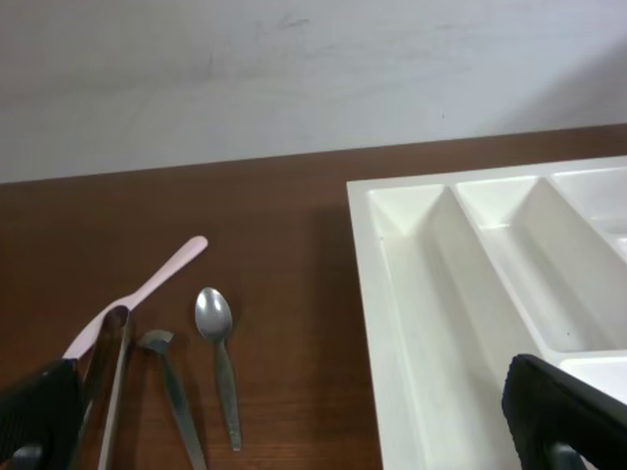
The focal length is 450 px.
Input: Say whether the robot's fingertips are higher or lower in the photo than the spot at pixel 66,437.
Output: higher
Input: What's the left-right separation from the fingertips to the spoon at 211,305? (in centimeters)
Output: left: 6.4
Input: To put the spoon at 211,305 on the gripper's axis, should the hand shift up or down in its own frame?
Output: down
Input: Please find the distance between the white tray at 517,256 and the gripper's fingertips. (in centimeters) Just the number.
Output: 34.2
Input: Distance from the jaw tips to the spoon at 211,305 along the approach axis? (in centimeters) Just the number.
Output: 20.0
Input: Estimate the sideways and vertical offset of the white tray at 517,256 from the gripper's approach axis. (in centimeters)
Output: right: 18.8 / down: 12.0
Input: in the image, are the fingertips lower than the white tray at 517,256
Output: yes
